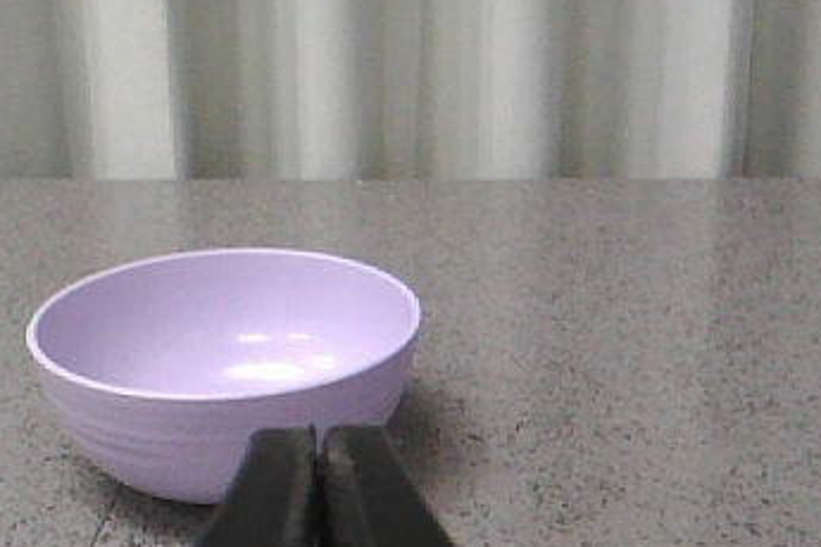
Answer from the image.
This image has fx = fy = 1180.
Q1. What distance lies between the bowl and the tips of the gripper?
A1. 337 millimetres.

